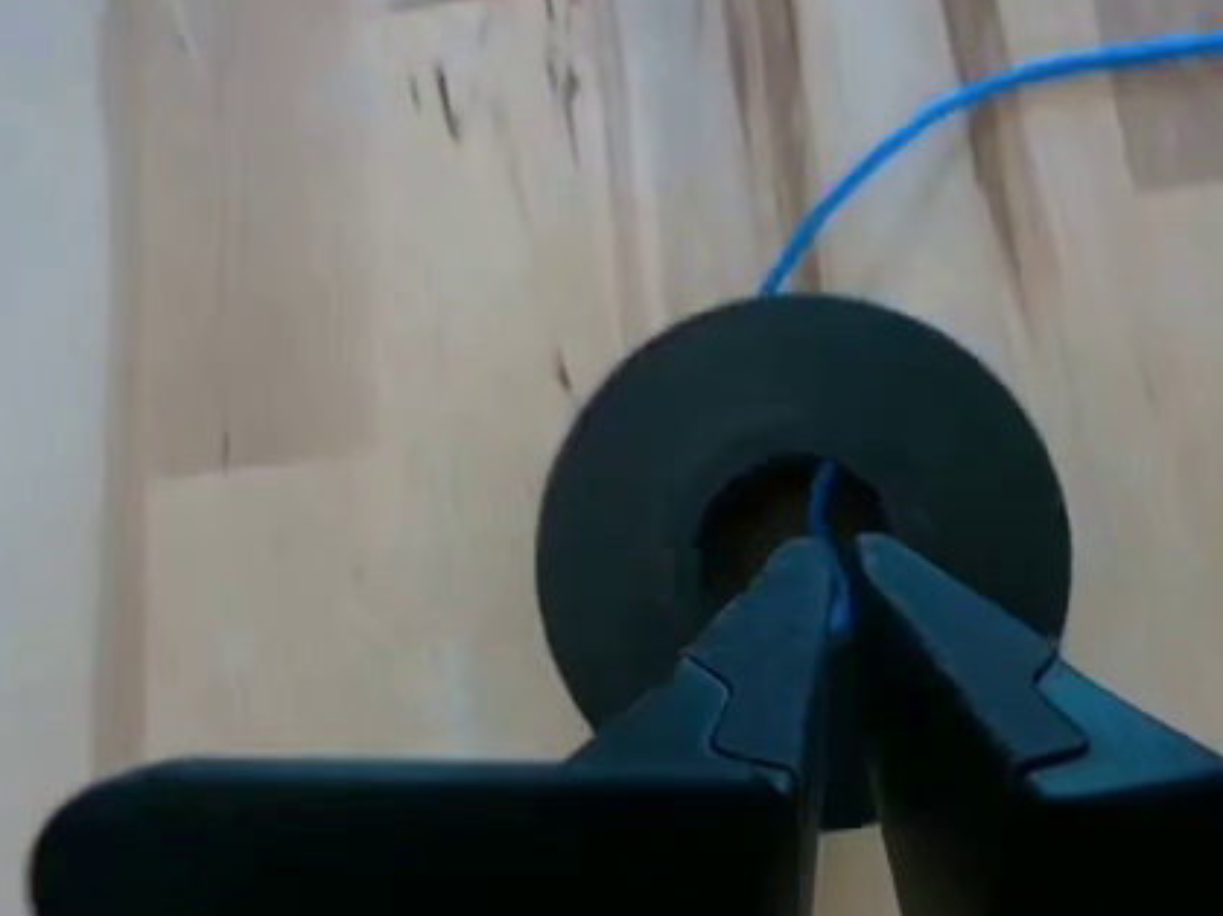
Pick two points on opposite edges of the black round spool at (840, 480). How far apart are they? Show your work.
True size ≈ 6.4 cm
Edge pixels: (539, 538), (1041, 442)
Apparent size = √((1041 - 539)² + (538 - 442)²) = 511 px
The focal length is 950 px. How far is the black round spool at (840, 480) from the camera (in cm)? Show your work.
Depth = focal length · true size / apparent size = 950 · 6.4 / 511 = 11.9 cm
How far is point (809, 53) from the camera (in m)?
0.168
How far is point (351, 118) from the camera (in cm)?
17.4
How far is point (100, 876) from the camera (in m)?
0.035
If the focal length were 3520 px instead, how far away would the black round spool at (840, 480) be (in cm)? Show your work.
Depth = focal length · true size / apparent size = 3520 · 6.4 / 511 = 44.1 cm
